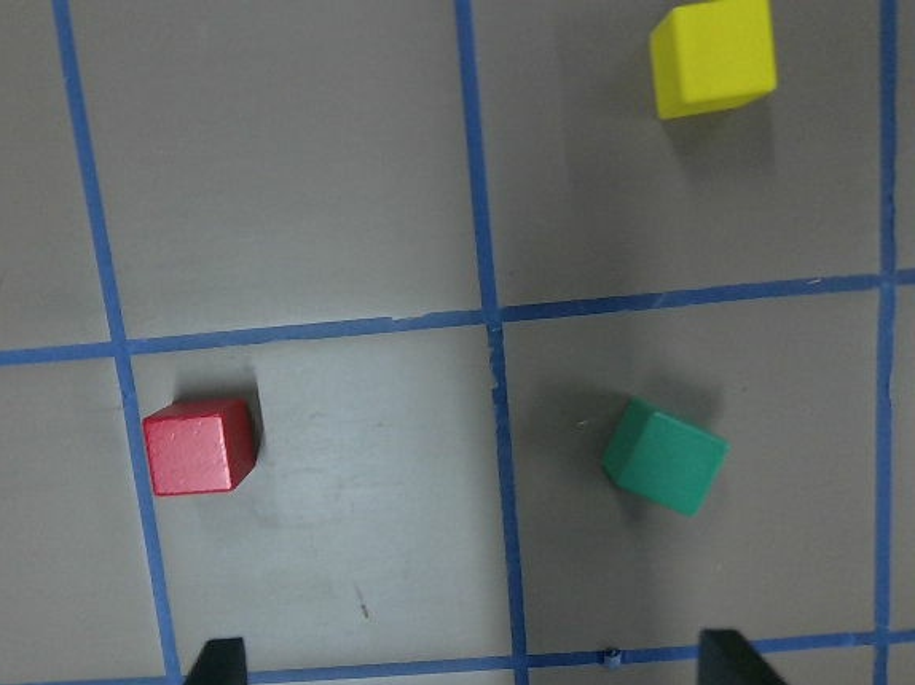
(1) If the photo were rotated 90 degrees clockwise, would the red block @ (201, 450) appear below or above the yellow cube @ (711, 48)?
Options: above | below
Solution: above
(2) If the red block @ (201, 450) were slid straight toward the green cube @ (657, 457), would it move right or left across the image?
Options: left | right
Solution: right
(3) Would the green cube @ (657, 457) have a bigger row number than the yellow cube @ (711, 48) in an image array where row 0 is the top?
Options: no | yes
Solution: yes
